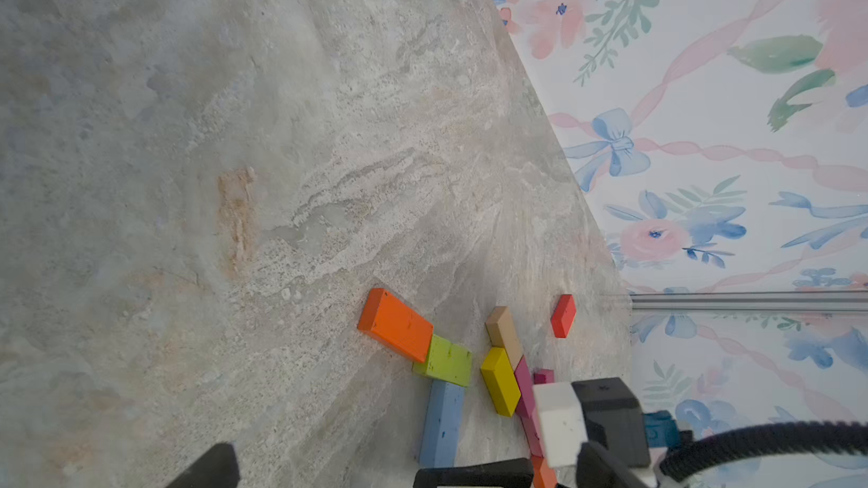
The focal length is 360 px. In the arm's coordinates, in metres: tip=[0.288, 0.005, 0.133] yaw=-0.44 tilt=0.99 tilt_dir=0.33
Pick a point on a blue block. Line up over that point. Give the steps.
Blue block: pixel (438, 451)
Going straight down, the gripper lands at: (228, 390)
Error right in the image ~ 0.150 m
Error up in the image ~ -0.061 m
Image right, in the arm's axes = (cos(yaw), sin(yaw)) = (cos(-0.44), sin(-0.44)) = (0.905, -0.426)
Image up, in the arm's axes = (-sin(yaw), cos(yaw)) = (0.426, 0.905)
Move = error right * image right + error up * image up = 0.150 * (0.905, -0.426) + (-0.061) * (0.426, 0.905) = (0.110, -0.119) m
New position = tip + move = (0.288, 0.005) + (0.110, -0.119) = (0.398, -0.114) m
Length of the move = sqrt(0.110**2 + (-0.119)**2) = 0.162 m
Already lined up (within 0.02 m)? 0.162 >= 0.02, so no
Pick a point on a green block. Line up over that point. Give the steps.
Green block: pixel (449, 360)
Going straight down, the gripper lands at: (228, 390)
Error right in the image ~ 0.163 m
Error up in the image ~ -0.001 m
Image right, in the arm's axes = (cos(yaw), sin(yaw)) = (cos(-0.44), sin(-0.44)) = (0.905, -0.426)
Image up, in the arm's axes = (-sin(yaw), cos(yaw)) = (0.426, 0.905)
Move = error right * image right + error up * image up = 0.163 * (0.905, -0.426) + (-0.001) * (0.426, 0.905) = (0.147, -0.070) m
New position = tip + move = (0.288, 0.005) + (0.147, -0.070) = (0.435, -0.065) m
Length of the move = sqrt(0.147**2 + (-0.070)**2) = 0.163 m
Already lined up (within 0.02 m)? 0.163 >= 0.02, so no
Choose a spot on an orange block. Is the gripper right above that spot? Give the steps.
Orange block: pixel (389, 320)
Going straight down, the gripper lands at: (228, 390)
Error right in the image ~ 0.095 m
Error up in the image ~ 0.030 m
Image right, in the arm's axes = (cos(yaw), sin(yaw)) = (cos(-0.44), sin(-0.44)) = (0.905, -0.426)
Image up, in the arm's axes = (-sin(yaw), cos(yaw)) = (0.426, 0.905)
Move = error right * image right + error up * image up = 0.095 * (0.905, -0.426) + 0.030 * (0.426, 0.905) = (0.099, -0.013) m
New position = tip + move = (0.288, 0.005) + (0.099, -0.013) = (0.387, -0.008) m
Length of the move = sqrt(0.099**2 + (-0.013)**2) = 0.100 m
Lined up (within 0.02 m)? 0.100 >= 0.02, so no
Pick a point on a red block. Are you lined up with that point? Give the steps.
Red block: pixel (562, 318)
Going straight down, the gripper lands at: (228, 390)
Error right in the image ~ 0.422 m
Error up in the image ~ 0.028 m
Image right, in the arm's axes = (cos(yaw), sin(yaw)) = (cos(-0.44), sin(-0.44)) = (0.905, -0.426)
Image up, in the arm's axes = (-sin(yaw), cos(yaw)) = (0.426, 0.905)
Move = error right * image right + error up * image up = 0.422 * (0.905, -0.426) + 0.028 * (0.426, 0.905) = (0.394, -0.154) m
New position = tip + move = (0.288, 0.005) + (0.394, -0.154) = (0.682, -0.149) m
Length of the move = sqrt(0.394**2 + (-0.154)**2) = 0.423 m
Lined up (within 0.02 m)? 0.423 >= 0.02, so no
